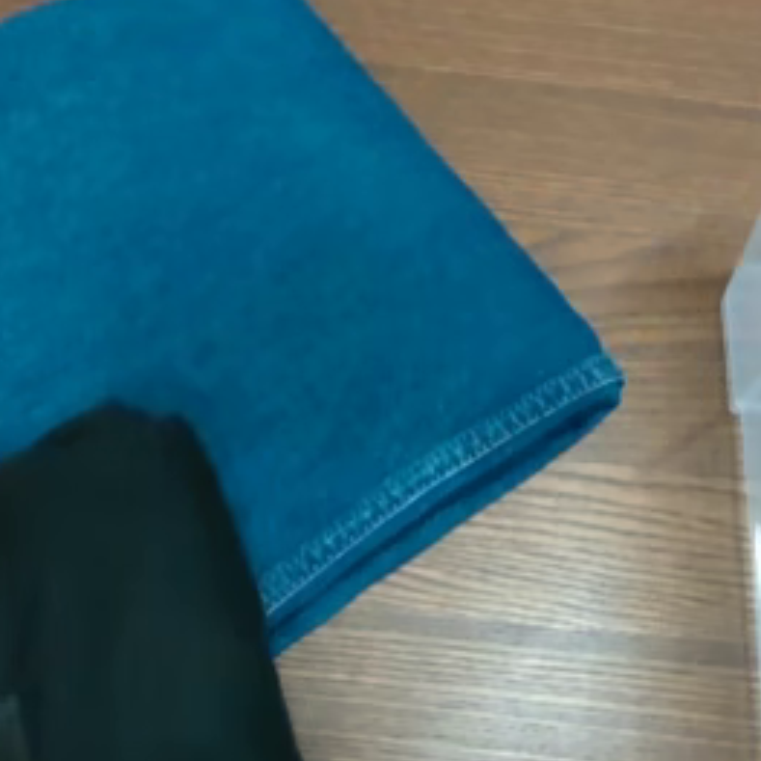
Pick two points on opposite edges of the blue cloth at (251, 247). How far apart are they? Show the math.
Physical span ≈ 21.7 cm
Edges: (0, 457), (404, 120)
Apparent span = √((404 - 0)² + (457 - 120)²) = 526 px
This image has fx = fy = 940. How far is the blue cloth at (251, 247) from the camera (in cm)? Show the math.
Distance = focal length · physical span / apparent span = 940 · 21.7 / 526 = 38.8 cm
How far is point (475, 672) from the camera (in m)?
0.380
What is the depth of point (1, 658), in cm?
30.8
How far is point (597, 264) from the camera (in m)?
0.456
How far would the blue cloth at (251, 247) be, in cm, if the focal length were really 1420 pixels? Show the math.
Distance = focal length · physical span / apparent span = 1420 · 21.7 / 526 = 58.6 cm
